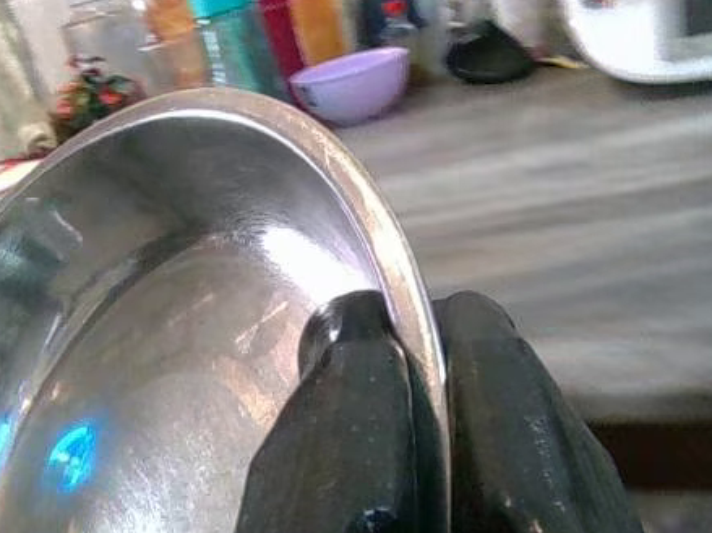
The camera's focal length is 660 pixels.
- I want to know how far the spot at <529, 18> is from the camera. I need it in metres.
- 0.735 metres
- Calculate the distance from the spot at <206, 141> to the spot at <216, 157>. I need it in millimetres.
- 4 millimetres
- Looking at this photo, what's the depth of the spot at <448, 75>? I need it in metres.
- 0.815 metres
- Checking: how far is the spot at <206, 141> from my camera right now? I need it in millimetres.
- 134 millimetres
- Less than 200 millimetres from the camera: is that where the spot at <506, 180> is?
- no
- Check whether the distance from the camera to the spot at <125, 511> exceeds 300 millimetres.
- no
